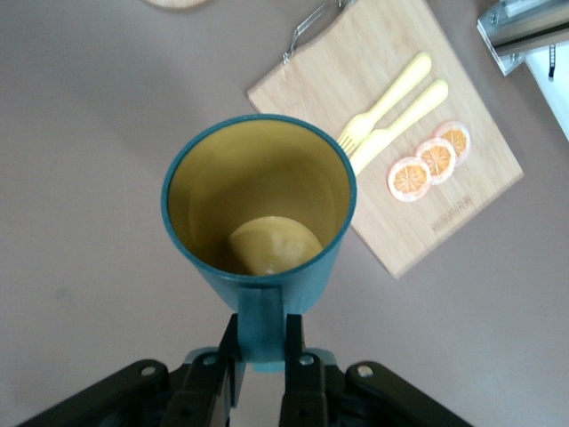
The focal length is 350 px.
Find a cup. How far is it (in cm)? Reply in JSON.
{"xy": [260, 190], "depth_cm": 19.9}
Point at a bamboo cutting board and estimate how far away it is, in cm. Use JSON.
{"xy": [336, 76], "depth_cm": 42.2}
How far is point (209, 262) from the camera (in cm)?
18.5
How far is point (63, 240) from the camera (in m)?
0.443
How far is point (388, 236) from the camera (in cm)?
49.1
